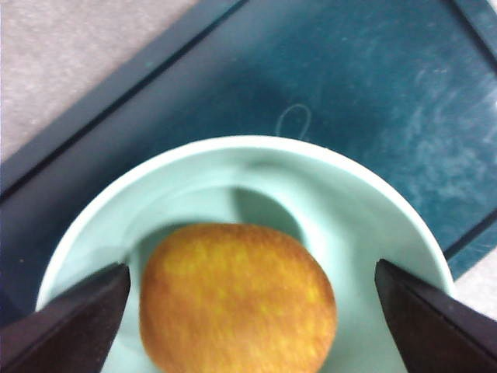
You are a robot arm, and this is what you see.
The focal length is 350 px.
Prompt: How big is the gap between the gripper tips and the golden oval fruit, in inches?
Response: 0.7

